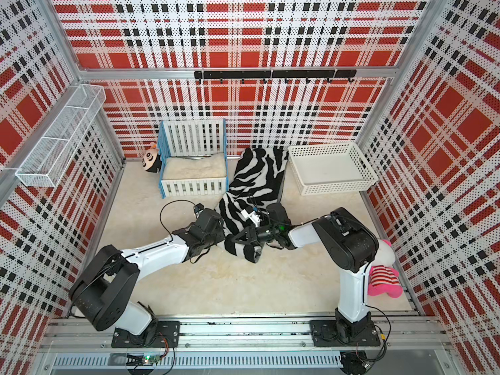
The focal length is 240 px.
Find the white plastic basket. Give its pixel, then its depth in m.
(351, 173), 1.182 m
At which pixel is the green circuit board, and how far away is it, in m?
(132, 359), 0.735 m
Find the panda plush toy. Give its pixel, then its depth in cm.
(151, 161), 111.3 cm
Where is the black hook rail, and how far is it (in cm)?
(330, 74), 90.5 cm
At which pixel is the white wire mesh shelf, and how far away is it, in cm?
(66, 139), 70.9 cm
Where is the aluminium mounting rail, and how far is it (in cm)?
(204, 345), 74.3 cm
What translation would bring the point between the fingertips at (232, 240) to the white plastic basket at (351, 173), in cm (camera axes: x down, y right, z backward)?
-26.0, 58.2, -27.4
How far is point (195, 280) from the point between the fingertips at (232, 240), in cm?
19.0
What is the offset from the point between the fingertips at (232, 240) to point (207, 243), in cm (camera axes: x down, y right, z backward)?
-3.5, -7.9, 17.7
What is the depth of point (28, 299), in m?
0.69
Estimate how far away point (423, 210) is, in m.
0.83
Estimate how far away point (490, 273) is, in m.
0.62
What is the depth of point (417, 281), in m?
0.86
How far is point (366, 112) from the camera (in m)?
1.07
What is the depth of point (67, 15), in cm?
78.2
